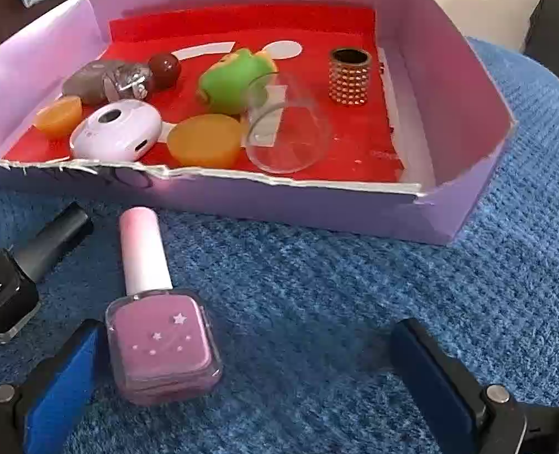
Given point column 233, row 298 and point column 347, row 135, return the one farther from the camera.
Point column 347, row 135.
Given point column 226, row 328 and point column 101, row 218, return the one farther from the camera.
Point column 101, row 218.
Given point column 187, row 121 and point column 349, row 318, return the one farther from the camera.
Point column 187, row 121.
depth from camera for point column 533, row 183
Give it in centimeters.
Approx. 16.4 centimeters.
